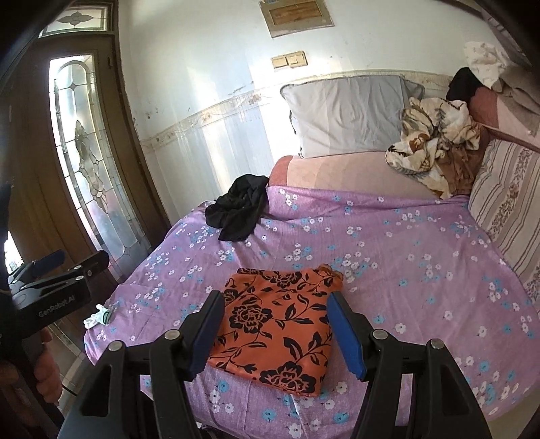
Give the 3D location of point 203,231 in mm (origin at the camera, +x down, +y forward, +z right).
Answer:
(-26, 883, -312)

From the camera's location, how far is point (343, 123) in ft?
2.488

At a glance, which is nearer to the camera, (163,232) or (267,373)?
(267,373)

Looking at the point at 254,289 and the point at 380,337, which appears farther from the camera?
the point at 254,289

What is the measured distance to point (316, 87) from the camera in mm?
731

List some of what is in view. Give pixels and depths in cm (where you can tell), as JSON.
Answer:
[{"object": "small white cloth", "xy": [98, 316]}, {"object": "grey pillow", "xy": [348, 115], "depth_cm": 73.9}, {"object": "striped cushion", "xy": [510, 203]}, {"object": "crumpled black garment", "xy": [238, 209], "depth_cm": 84.2}, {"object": "purple floral bedspread", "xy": [405, 257], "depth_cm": 47.6}]

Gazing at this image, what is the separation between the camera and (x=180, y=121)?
1.034 meters

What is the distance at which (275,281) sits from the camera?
1.517 ft

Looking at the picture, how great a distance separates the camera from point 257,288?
1.471ft

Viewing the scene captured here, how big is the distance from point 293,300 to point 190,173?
45.02 inches

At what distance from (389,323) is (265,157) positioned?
0.976m

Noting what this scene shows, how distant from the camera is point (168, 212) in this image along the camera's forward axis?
1.352 m

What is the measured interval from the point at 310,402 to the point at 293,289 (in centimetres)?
23.9

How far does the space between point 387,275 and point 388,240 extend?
15.0 cm

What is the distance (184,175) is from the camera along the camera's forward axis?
1.241 m

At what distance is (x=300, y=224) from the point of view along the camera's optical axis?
740 millimetres

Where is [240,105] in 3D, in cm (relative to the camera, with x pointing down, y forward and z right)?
(-69.4, 92.8, -17.2)

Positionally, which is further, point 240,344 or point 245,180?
point 245,180
